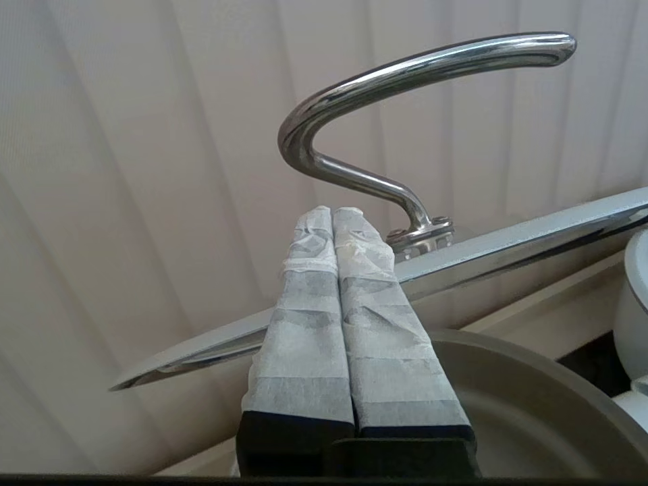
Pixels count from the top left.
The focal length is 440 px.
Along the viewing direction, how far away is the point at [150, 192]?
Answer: approximately 33.9 cm
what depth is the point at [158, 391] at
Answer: approximately 43.2 cm
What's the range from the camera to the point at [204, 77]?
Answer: approximately 31.8 cm
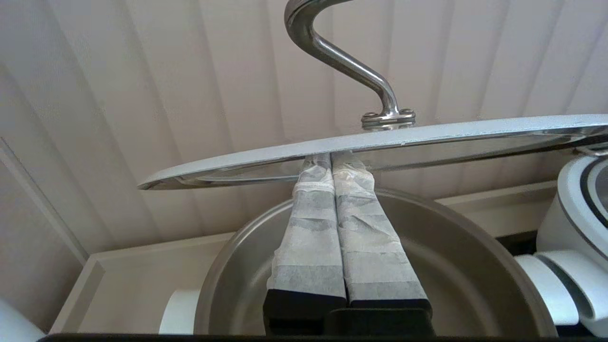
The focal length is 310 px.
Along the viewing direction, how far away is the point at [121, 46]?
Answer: approximately 34.5 cm
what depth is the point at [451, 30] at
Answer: approximately 39.2 cm
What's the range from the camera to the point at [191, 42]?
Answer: approximately 35.4 cm
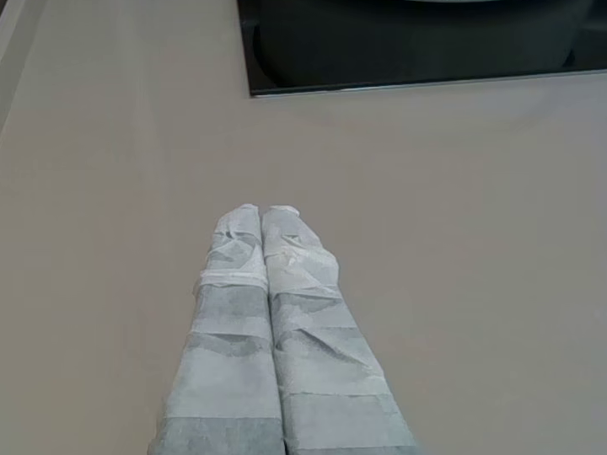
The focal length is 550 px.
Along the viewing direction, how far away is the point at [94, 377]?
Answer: approximately 24.6 cm
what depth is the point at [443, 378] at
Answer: approximately 25.9 cm
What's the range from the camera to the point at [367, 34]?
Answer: approximately 44.1 cm
